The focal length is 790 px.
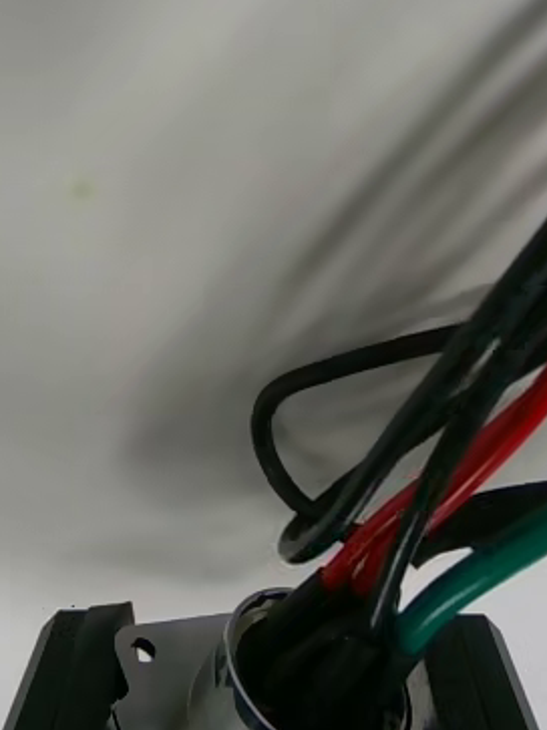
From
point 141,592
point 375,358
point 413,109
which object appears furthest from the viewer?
point 141,592

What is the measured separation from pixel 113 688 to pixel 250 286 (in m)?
0.050

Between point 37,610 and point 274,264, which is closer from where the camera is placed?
point 274,264

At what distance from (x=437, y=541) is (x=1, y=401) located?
0.166 feet

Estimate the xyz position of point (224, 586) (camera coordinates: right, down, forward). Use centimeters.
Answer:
(-0.7, 3.2, 11.7)

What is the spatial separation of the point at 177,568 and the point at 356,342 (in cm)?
5.3

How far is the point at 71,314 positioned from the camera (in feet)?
0.234

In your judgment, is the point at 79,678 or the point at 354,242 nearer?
the point at 354,242

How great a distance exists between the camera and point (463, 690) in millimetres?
84

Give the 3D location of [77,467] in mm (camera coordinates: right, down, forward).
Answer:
(-22, 11, 92)

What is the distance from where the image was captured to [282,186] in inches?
2.33

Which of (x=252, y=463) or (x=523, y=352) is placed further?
(x=252, y=463)

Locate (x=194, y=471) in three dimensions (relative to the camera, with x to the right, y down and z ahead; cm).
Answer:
(-0.9, 1.2, 9.2)

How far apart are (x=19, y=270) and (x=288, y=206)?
24 mm

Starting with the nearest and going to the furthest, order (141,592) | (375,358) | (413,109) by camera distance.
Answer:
(413,109) < (375,358) < (141,592)

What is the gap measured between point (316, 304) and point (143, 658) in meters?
0.053

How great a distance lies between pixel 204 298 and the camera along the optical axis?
0.069 meters

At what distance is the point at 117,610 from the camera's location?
99mm

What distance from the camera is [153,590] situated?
0.390 ft

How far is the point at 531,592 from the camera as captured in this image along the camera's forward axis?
12.5 centimetres

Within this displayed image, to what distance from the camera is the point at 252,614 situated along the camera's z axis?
92 millimetres

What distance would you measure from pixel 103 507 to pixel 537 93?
0.071 meters

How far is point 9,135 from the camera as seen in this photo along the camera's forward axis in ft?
0.184
